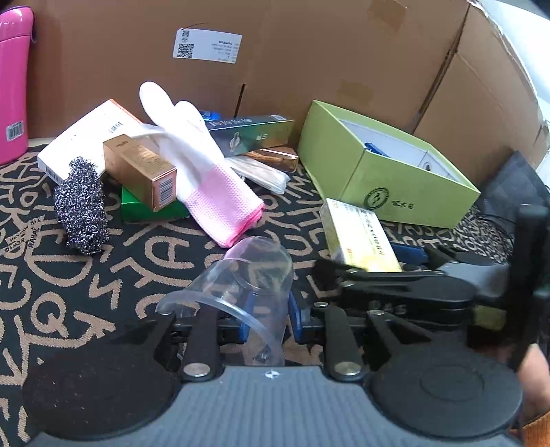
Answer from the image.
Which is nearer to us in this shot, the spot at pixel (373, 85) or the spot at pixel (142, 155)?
the spot at pixel (142, 155)
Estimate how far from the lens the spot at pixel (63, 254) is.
139mm
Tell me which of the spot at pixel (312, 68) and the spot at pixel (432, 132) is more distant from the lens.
the spot at pixel (432, 132)
